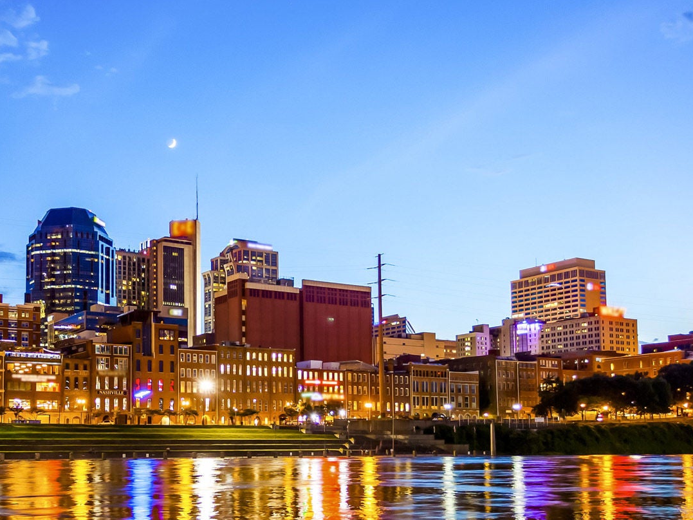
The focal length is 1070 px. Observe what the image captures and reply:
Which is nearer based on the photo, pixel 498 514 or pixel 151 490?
pixel 498 514

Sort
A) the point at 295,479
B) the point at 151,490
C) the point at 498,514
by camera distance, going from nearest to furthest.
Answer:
the point at 498,514, the point at 151,490, the point at 295,479

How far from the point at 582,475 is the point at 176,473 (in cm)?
2988

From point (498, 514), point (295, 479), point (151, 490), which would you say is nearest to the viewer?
point (498, 514)

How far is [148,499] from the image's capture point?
167 ft

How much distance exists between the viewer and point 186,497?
172ft

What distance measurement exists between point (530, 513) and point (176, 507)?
15.1 metres

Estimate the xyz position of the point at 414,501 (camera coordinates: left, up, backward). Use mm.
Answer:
(-3195, -11462, -50981)

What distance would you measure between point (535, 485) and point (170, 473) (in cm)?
2797

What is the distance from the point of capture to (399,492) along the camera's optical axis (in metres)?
58.0

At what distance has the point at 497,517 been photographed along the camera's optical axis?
43507 millimetres

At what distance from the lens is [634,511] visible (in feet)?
152

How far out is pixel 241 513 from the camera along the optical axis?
43.4 m

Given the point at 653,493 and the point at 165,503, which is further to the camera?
the point at 653,493

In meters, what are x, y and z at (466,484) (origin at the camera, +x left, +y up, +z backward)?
(-7.34, -13.90, -66.88)

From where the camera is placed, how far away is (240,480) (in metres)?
68.9

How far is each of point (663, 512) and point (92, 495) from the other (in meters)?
26.9

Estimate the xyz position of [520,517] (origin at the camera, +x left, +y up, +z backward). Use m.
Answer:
(-6.88, -10.29, -43.27)

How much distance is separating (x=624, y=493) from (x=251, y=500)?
2050 cm

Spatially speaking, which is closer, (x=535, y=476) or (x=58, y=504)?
(x=58, y=504)

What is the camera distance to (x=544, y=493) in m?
57.7

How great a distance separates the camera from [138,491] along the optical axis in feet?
186

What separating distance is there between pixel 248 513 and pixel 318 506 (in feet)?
15.4
